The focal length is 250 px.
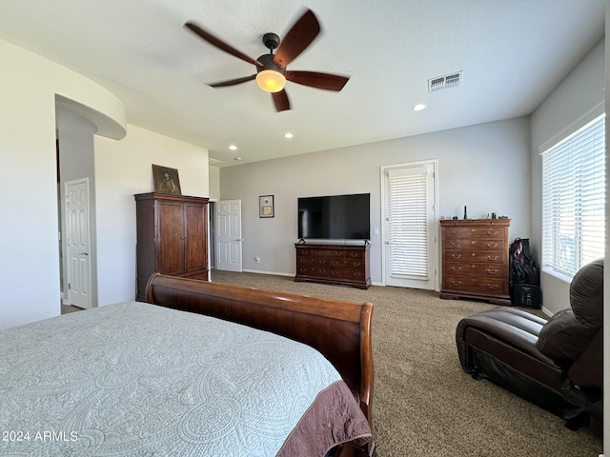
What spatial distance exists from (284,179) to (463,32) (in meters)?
4.26

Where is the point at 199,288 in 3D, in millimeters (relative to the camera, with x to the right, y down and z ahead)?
(-742, 427, 1773)

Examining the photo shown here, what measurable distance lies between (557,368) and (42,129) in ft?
14.5

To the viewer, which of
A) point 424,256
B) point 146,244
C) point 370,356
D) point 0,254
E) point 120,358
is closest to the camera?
point 120,358

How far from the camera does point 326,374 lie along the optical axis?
103cm

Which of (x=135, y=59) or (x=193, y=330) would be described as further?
(x=135, y=59)

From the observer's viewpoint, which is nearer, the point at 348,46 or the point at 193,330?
the point at 193,330

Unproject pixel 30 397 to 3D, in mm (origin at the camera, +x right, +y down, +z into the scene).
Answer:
(-845, 520, 773)

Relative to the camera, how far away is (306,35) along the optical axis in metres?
1.76

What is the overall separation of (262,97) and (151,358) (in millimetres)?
3015

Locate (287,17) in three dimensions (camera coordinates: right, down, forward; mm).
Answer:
(-136, -1630, 1942)

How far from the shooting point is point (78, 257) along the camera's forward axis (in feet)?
12.5

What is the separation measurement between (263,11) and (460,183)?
153 inches

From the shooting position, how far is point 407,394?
1802 mm

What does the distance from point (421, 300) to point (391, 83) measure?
3104 mm

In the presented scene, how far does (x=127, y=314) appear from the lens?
1.51 meters

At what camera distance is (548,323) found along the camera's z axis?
161 cm

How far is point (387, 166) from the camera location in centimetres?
480

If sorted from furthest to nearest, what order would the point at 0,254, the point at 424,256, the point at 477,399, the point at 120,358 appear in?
the point at 424,256 → the point at 0,254 → the point at 477,399 → the point at 120,358

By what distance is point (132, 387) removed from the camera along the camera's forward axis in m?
0.81

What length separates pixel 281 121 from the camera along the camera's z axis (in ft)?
12.7

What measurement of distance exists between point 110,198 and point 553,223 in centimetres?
615

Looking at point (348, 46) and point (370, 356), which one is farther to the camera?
point (348, 46)
